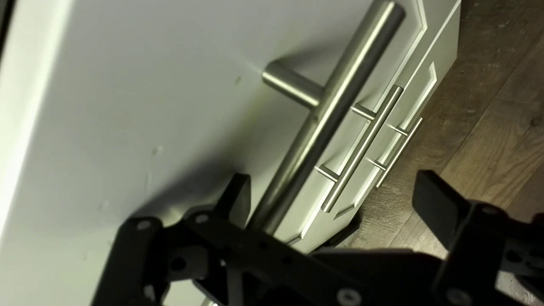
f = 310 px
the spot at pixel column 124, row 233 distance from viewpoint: 4 inches
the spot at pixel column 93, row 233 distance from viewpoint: 4 inches
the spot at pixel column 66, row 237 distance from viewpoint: 4 inches
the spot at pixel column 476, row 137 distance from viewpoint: 30 inches
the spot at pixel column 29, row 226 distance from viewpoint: 3 inches
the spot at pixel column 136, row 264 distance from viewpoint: 3 inches
